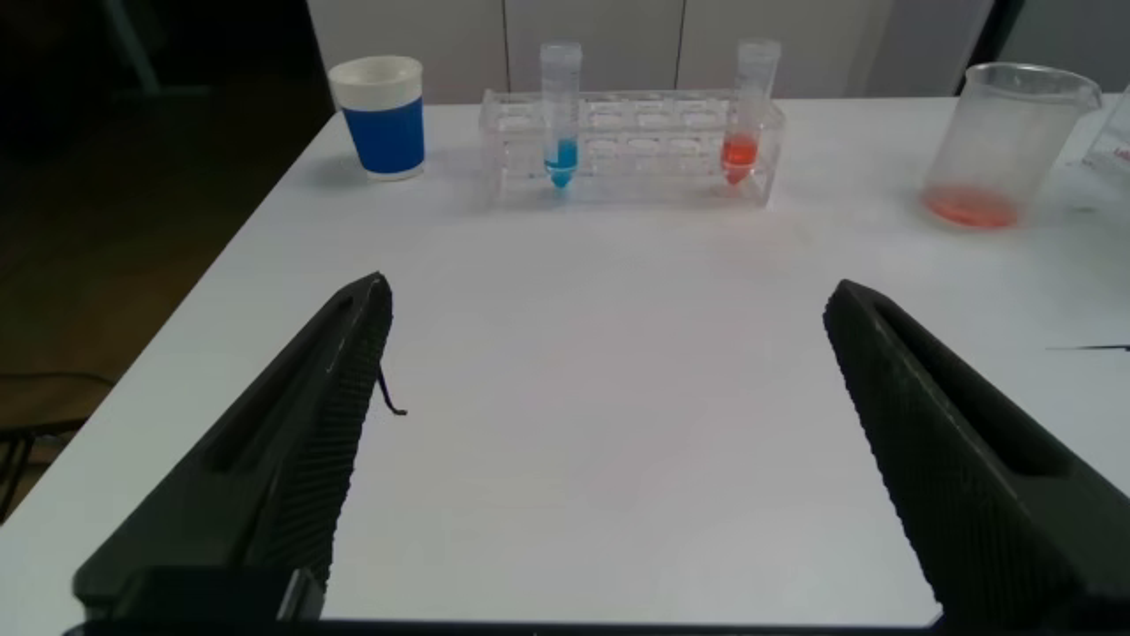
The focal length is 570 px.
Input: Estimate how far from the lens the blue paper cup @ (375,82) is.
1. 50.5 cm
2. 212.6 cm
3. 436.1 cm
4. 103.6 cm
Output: 1. 50.5 cm
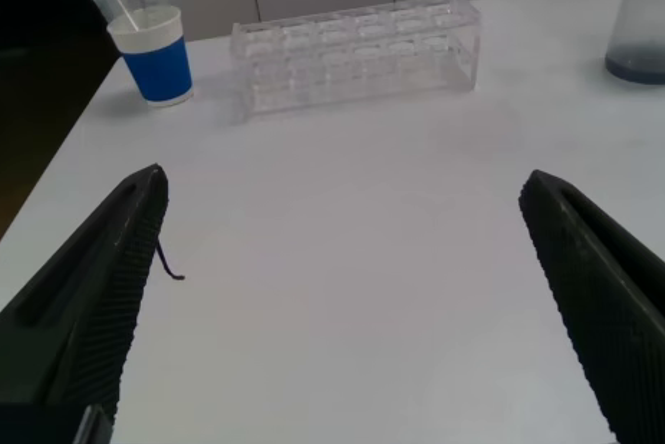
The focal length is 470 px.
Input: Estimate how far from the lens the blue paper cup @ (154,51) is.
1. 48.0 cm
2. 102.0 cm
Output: 1. 48.0 cm
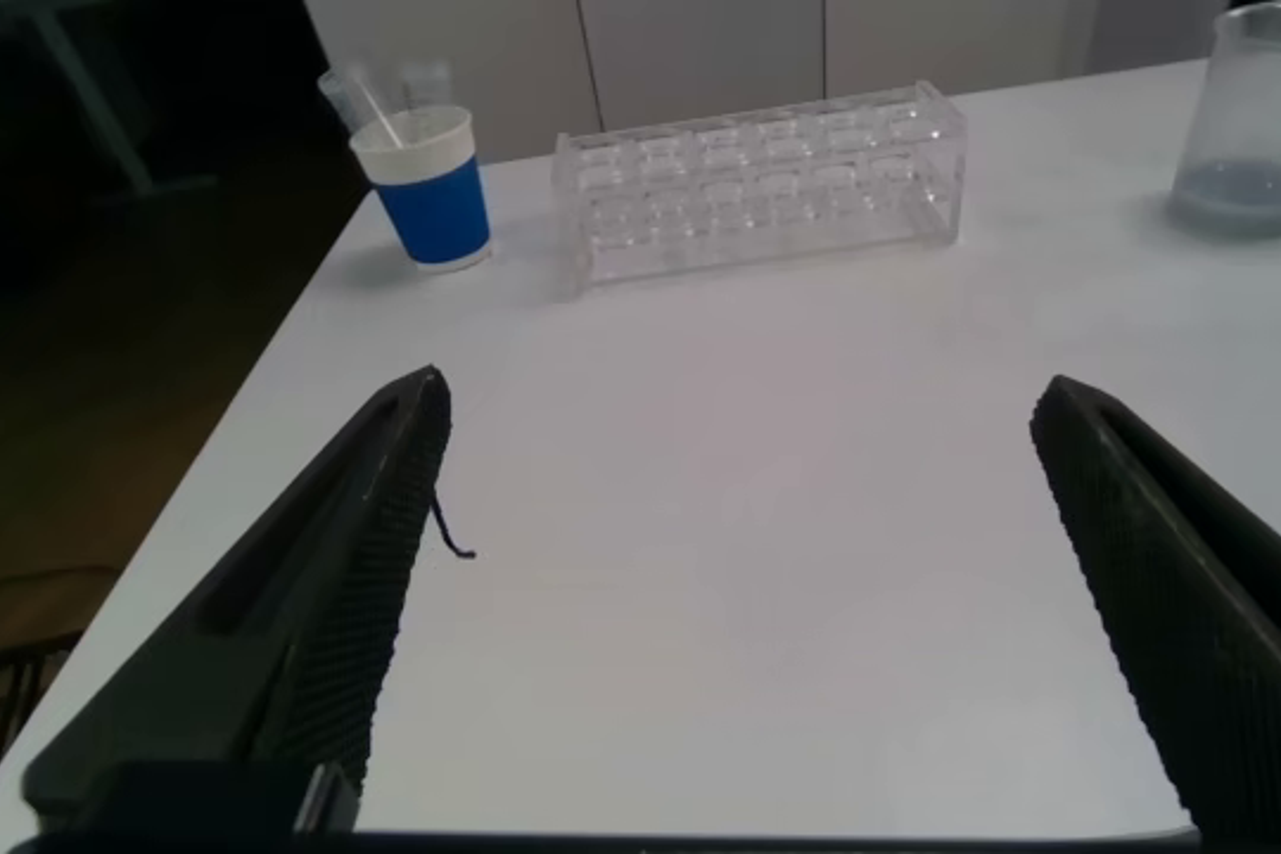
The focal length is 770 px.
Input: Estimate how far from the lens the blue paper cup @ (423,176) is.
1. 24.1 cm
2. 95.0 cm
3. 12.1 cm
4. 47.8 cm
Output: 4. 47.8 cm
